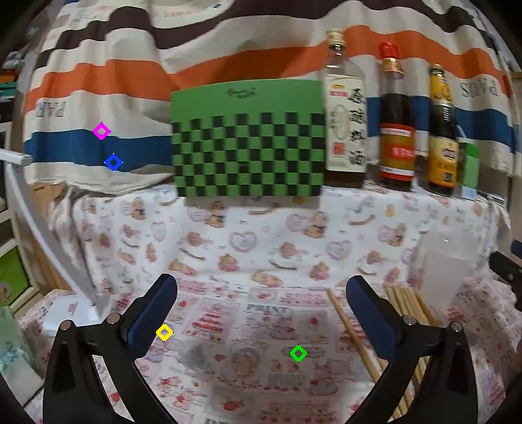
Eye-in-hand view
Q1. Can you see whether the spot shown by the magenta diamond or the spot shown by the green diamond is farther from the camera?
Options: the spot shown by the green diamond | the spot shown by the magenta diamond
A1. the spot shown by the magenta diamond

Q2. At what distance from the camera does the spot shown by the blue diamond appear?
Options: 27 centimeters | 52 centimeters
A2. 27 centimeters

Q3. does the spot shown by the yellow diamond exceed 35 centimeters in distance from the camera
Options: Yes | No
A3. No

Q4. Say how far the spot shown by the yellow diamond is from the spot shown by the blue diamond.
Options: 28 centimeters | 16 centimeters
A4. 28 centimeters

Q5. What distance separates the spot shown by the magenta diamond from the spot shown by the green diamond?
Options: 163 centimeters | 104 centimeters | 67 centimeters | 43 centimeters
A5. 43 centimeters

